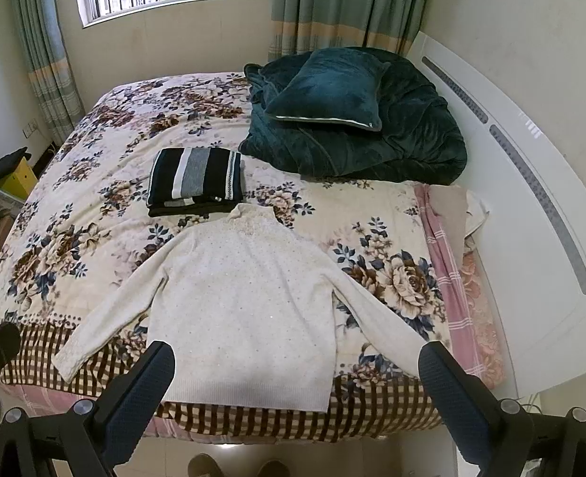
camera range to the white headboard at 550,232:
58.6 centimeters
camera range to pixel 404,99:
99.5 centimeters
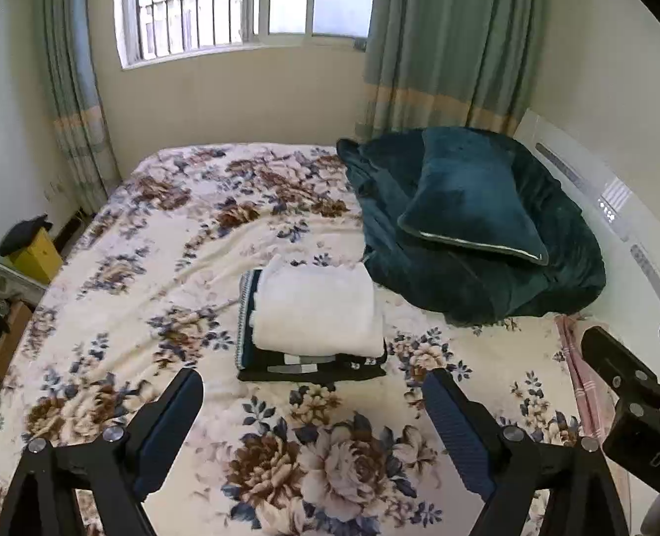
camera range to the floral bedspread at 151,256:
76.7 centimeters
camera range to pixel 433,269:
71.3 centimeters
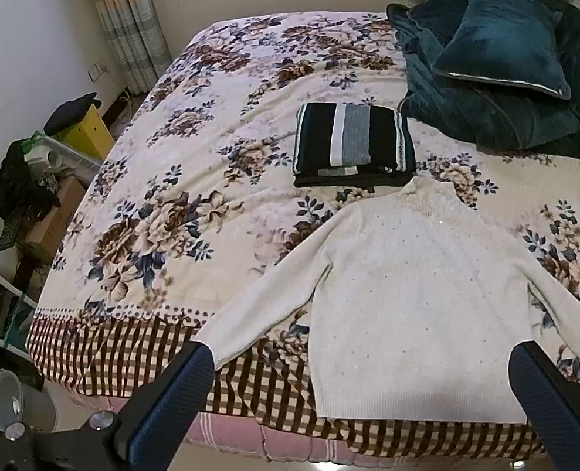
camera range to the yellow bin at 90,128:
163.3 centimeters
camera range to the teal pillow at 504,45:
77.1 centimeters
